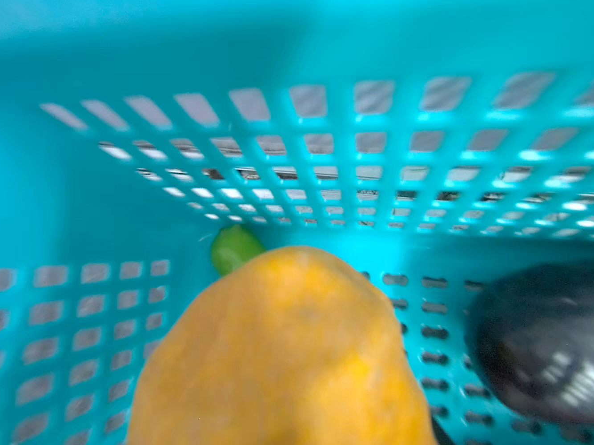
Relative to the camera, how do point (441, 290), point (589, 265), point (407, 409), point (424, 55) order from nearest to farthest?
point (424, 55)
point (407, 409)
point (589, 265)
point (441, 290)

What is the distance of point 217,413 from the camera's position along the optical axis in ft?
0.197

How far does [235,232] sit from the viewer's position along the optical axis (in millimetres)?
126

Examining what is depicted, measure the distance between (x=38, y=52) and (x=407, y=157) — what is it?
0.071 m

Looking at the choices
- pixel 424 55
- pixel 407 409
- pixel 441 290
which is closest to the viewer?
pixel 424 55

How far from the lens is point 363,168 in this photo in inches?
2.82

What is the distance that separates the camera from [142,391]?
0.068 meters

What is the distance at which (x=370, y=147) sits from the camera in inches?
2.55

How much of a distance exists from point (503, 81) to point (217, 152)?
56mm

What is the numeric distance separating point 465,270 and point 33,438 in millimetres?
151

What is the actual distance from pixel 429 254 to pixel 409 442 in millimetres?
71

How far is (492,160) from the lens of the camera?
6.3 cm

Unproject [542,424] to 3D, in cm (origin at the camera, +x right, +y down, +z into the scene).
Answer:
(8.7, 6.7, 11.3)

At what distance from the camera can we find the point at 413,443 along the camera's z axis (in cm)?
6.5

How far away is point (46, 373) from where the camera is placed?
89 mm

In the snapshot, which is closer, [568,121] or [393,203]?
[568,121]

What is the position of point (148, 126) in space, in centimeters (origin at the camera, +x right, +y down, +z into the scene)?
(-3.2, -1.9, 6.2)

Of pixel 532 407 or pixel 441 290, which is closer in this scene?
pixel 532 407

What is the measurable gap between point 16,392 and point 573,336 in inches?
5.91

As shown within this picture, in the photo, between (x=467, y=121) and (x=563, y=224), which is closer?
(x=467, y=121)

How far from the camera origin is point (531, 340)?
0.085 m

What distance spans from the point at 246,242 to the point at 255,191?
0.036 meters

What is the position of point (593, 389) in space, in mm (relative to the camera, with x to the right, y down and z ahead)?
(75, 39, 80)
